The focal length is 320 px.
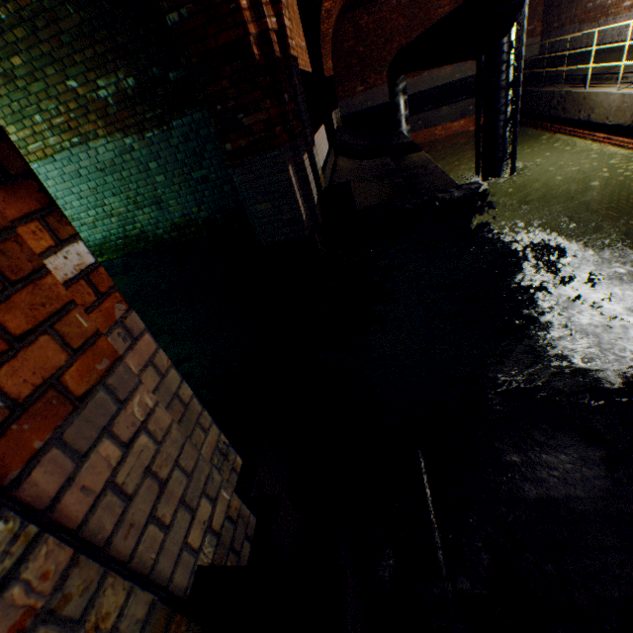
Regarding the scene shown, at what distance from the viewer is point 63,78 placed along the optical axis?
13.1ft

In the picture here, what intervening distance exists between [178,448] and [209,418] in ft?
1.48

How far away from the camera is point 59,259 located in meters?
0.91

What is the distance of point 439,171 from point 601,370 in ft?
17.6

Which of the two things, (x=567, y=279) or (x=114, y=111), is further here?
(x=567, y=279)

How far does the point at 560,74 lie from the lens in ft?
37.9

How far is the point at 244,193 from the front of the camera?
4.01 meters

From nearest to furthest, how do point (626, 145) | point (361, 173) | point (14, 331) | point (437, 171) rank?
point (14, 331)
point (437, 171)
point (361, 173)
point (626, 145)

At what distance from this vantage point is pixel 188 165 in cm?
454

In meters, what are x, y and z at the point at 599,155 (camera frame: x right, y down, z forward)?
(7.73, -4.38, 8.63)

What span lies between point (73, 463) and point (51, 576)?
0.69ft

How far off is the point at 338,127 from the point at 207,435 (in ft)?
43.8

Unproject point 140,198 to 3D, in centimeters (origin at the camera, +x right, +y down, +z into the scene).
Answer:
(-271, -182, 488)

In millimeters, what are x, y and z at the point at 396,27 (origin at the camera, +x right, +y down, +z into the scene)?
(3618, -13147, 14383)

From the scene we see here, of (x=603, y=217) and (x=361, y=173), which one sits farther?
(x=603, y=217)

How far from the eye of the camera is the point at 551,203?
1134 cm

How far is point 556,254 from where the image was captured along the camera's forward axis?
10.8m

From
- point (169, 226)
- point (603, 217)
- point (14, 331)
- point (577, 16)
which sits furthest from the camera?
point (577, 16)

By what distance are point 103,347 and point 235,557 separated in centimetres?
97

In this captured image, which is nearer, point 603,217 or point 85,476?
point 85,476

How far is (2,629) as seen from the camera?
18.9 inches

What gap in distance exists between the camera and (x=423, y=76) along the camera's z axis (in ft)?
50.3

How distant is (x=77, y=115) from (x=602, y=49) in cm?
1570
